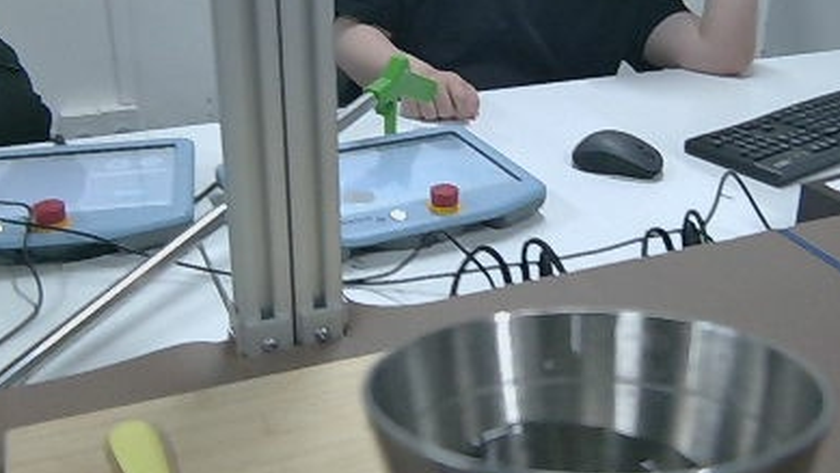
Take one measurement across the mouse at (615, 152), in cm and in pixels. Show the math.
True size ≈ 10.0 cm
Edge pixels: (575, 148), (661, 158)
Size in the image = √((661 - 575)² + (158 - 148)²) = 87 px
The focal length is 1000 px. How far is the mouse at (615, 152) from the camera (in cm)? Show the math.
Depth = focal length × true size / size in the image = 1000 × 10.0 / 87 = 114.9 cm
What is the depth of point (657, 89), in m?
1.471
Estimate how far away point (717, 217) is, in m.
1.062
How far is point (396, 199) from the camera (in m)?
0.998
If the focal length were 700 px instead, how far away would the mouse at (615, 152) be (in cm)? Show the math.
Depth = focal length × true size / size in the image = 700 × 10.0 / 87 = 80.5 cm
